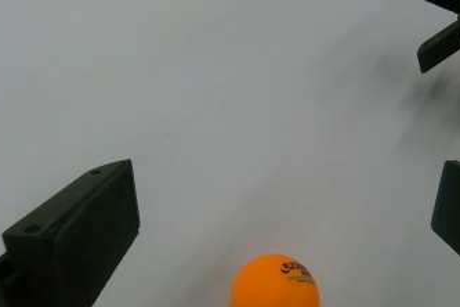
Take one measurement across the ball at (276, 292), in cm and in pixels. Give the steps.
True span ~ 3.7 cm
Edges: (231, 292), (318, 292)
Apparent span = 318 - 231 = 87 px
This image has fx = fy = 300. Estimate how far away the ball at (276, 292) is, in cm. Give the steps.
Depth = focal length * true span / apparent span = 300 * 3.7 / 87 = 12.8 cm
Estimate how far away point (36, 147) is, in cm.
18.7
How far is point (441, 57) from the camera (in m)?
0.25
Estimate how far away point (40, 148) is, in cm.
18.6
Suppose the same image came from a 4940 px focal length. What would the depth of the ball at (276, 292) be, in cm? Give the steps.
Depth = focal length * true span / apparent span = 4940 * 3.7 / 87 = 210.1 cm
